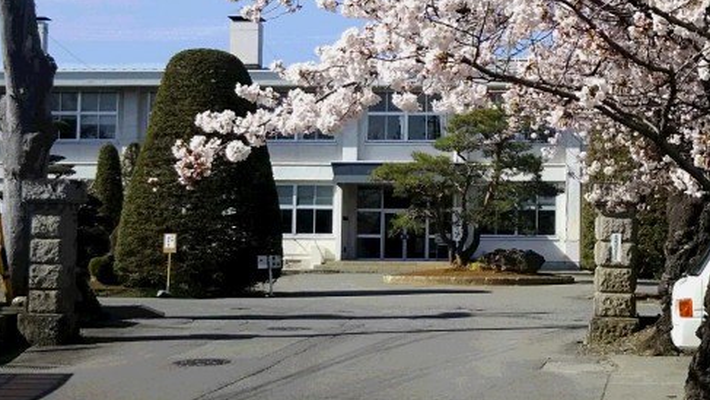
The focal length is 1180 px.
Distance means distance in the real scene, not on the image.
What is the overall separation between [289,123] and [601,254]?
11504 millimetres

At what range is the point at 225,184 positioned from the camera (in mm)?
29425

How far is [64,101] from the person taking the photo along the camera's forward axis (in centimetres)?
4822

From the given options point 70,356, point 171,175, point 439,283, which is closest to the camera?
point 70,356

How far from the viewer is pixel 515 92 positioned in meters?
6.31

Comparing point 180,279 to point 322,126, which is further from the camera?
point 180,279

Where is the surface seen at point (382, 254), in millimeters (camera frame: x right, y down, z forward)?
(1133, 2187, 47551)

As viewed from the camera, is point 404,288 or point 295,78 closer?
point 295,78

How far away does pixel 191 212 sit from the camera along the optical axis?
95.8ft

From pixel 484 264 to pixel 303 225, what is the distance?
1061cm

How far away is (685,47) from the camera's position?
18.8ft

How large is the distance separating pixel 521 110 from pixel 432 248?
40.8m

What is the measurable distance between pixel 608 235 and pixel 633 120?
12.8m

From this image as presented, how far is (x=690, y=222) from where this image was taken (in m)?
17.3

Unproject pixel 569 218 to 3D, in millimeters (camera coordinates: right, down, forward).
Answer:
(8126, 702, 44250)

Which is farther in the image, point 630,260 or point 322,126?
point 630,260

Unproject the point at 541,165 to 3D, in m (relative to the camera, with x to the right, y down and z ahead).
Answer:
(6.20, -1.13, 38.79)

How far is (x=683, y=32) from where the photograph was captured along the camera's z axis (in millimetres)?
5751

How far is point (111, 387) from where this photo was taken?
1320 cm

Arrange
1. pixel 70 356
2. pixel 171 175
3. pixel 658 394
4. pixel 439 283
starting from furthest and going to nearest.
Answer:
pixel 439 283 > pixel 171 175 > pixel 70 356 > pixel 658 394

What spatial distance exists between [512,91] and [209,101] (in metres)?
23.3

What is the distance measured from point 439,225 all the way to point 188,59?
40.6 feet

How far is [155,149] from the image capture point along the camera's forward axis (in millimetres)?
29355
